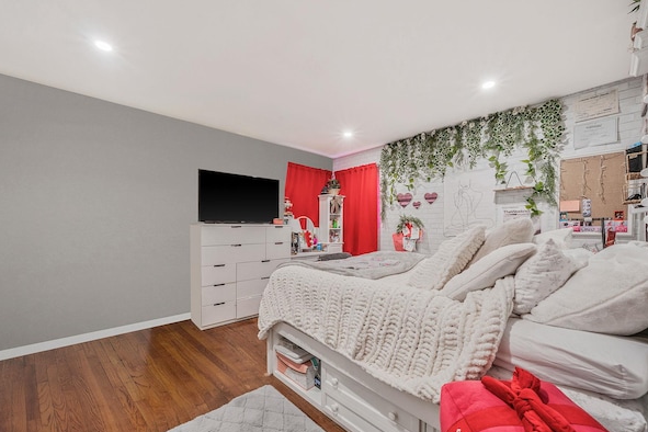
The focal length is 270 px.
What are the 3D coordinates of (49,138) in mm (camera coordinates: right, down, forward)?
(-2650, -747, 2710)

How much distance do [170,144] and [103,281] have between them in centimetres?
170

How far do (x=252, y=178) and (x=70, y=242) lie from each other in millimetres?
2002

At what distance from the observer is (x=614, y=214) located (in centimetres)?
243

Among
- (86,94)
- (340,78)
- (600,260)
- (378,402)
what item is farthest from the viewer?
(86,94)

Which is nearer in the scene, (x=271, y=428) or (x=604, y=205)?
(x=271, y=428)

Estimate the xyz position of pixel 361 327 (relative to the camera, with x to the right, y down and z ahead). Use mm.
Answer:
(195, 578, 1418)

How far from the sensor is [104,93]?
2.84 metres

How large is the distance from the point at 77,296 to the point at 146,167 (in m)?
1.51

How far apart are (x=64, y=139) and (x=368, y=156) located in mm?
3836

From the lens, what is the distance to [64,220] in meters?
2.78

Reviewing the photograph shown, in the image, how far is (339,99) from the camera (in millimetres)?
2834

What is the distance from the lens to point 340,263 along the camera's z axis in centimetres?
240

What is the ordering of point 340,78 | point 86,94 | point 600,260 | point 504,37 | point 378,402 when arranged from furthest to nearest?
point 86,94 → point 340,78 → point 504,37 → point 378,402 → point 600,260

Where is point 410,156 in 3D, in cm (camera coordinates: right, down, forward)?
(128, -88, 403)

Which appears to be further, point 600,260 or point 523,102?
point 523,102

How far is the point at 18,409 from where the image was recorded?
181 centimetres

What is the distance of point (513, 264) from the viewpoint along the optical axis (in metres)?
1.17

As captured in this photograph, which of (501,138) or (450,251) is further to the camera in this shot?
(501,138)

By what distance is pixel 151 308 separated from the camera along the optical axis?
10.6 feet

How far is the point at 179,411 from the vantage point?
176 centimetres

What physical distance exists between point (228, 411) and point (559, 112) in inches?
153

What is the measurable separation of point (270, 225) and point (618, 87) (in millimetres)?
3823
